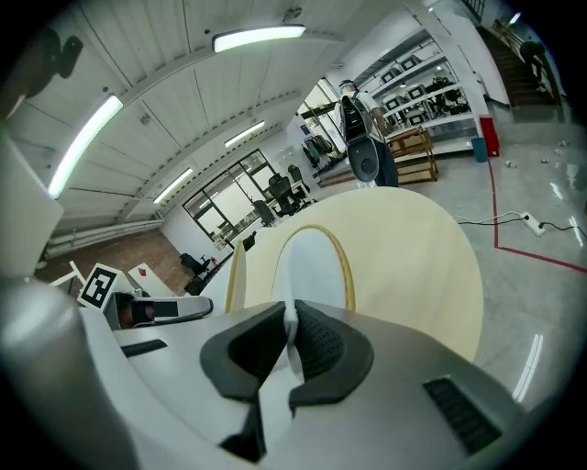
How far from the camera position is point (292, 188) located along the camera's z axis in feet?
9.88

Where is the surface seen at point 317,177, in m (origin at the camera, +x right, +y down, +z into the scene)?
(1.147, -2.218, 5.481)

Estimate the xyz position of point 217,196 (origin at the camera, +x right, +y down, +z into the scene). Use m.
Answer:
(-2.675, -1.277, 4.761)

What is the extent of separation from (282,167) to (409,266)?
5.18 meters

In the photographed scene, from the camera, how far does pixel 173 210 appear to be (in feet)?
13.57

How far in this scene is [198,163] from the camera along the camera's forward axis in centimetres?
351.4

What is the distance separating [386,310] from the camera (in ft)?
0.53

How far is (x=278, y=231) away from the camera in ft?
2.81

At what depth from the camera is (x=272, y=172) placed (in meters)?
5.32

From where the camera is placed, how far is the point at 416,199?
296mm

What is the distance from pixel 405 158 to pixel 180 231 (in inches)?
262.69

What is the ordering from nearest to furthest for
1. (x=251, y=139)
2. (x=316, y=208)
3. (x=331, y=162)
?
(x=316, y=208)
(x=251, y=139)
(x=331, y=162)

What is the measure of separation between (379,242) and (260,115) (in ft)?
15.02

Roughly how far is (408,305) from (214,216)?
554.0cm

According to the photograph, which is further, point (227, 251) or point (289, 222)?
point (227, 251)

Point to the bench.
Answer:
[421,247]

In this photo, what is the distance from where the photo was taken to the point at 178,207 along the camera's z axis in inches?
165.40

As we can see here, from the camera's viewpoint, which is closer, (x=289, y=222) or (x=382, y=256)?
(x=382, y=256)
